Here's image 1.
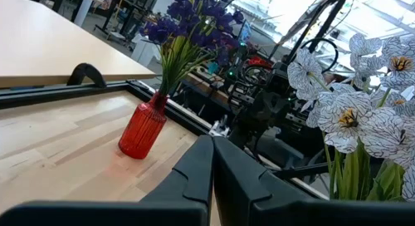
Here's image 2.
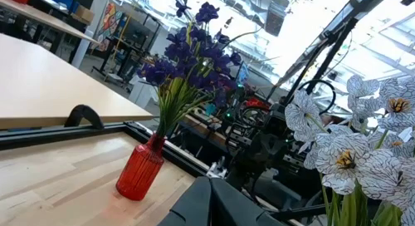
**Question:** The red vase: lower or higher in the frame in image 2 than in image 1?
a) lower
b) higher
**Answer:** a) lower

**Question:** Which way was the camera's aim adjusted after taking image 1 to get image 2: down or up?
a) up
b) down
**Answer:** a) up

